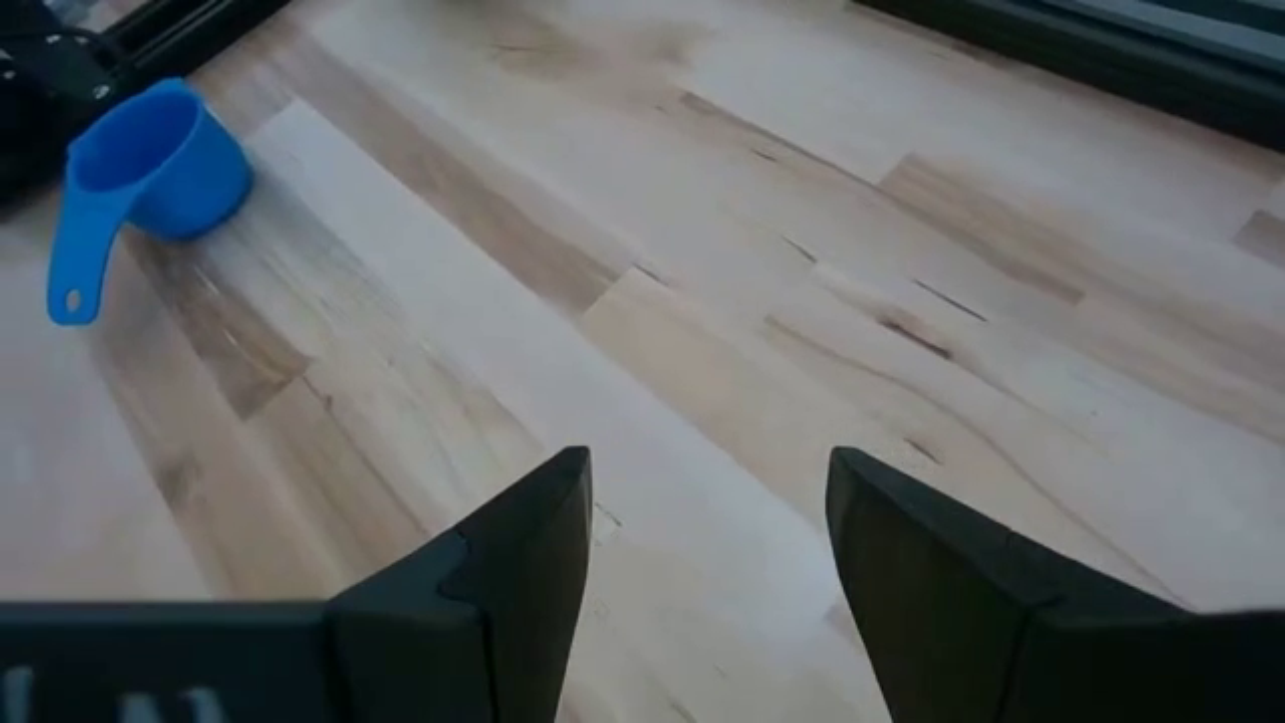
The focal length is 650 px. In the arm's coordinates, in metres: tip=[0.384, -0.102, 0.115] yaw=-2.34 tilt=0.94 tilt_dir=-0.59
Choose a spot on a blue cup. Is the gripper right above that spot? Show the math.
Blue cup: at (141, 171)
Going straight down, the gripper lands at: (776, 621)
Gap right in the picture ≈ -0.311 m
Gap up in the picture ≈ 0.231 m
Picture right, in the arm's axes = (cos(yaw), sin(yaw)) = (cos(-2.34), sin(-2.34)) = (-0.696, -0.718)
Picture up, in the arm's axes = (-sin(yaw), cos(yaw)) = (0.718, -0.696)
Move = gap right · picture right + gap up · picture up = -0.311 · (-0.696, -0.718) + 0.231 · (0.718, -0.696) = (0.382, 0.063) m
Target = tip + move = (0.384, -0.102) + (0.382, 0.063) = (0.766, -0.039) m
Distance to move = √(0.382² + 0.063²) = 0.387 m
Lined up (within 0.02 m)? 0.387 ≥ 0.02, so no
